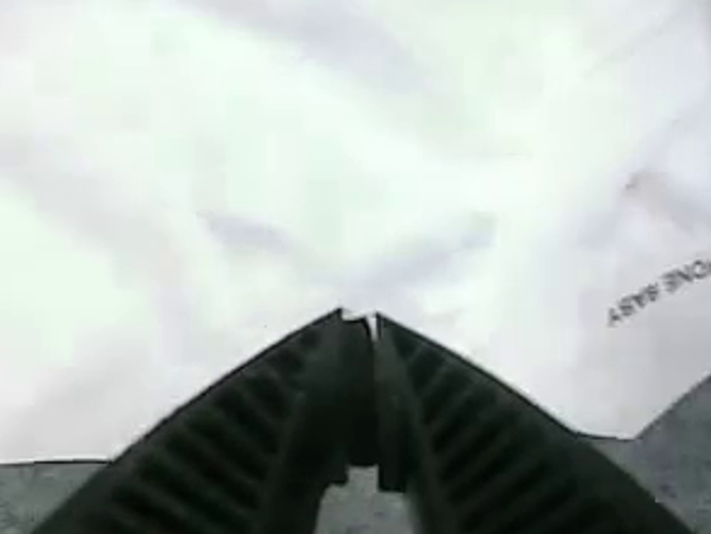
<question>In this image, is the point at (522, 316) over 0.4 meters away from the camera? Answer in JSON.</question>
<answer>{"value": false}</answer>
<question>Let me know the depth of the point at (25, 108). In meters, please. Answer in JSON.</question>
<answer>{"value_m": 0.219}</answer>
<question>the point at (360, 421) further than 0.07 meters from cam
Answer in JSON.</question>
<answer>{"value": true}</answer>
